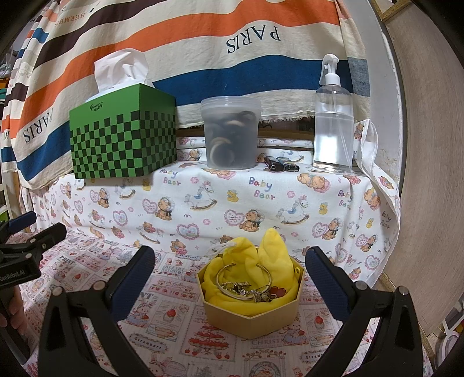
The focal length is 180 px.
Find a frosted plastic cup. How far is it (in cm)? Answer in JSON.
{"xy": [231, 118], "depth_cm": 22.6}
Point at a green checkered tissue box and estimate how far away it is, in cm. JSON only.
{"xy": [123, 132], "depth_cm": 20.4}
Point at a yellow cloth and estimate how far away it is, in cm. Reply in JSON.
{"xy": [271, 254], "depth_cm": 21.5}
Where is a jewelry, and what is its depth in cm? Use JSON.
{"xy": [240, 293], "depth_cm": 18.7}
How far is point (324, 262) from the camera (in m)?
0.082
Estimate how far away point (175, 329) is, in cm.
14.4
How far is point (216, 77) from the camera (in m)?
0.282
